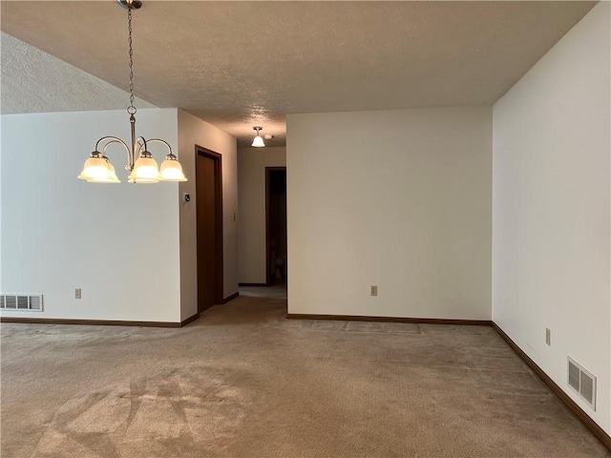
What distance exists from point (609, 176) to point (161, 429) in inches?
112

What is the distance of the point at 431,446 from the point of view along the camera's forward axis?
7.71 ft

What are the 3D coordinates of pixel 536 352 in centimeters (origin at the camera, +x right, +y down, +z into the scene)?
(178, 95, 338)

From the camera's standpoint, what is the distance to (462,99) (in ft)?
14.8

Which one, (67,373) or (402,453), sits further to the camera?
(67,373)

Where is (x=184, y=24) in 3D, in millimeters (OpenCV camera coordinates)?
(-728, -1235, 2643)

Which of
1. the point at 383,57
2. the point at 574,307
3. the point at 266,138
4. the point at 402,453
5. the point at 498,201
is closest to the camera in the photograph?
the point at 402,453

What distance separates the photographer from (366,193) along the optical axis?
502cm

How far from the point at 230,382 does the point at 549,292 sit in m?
2.39

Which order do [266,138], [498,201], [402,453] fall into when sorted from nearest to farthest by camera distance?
[402,453] → [498,201] → [266,138]

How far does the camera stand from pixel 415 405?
2.85 m

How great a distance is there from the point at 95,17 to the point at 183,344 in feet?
9.32

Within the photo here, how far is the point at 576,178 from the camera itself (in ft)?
8.87

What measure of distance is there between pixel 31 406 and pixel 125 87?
2692mm

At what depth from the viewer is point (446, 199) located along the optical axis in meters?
4.87

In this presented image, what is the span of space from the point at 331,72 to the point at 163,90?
161 cm

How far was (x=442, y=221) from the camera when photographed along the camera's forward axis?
4.88 meters

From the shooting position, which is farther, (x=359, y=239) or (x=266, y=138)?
(x=266, y=138)

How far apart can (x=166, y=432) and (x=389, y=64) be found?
2.95 m

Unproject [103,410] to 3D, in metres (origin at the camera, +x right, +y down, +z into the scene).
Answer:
(-1.29, 1.16, 2.79)

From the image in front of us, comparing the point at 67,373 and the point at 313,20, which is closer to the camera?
the point at 313,20

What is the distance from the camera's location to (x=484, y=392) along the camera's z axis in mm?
3027

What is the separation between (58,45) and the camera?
2.97m
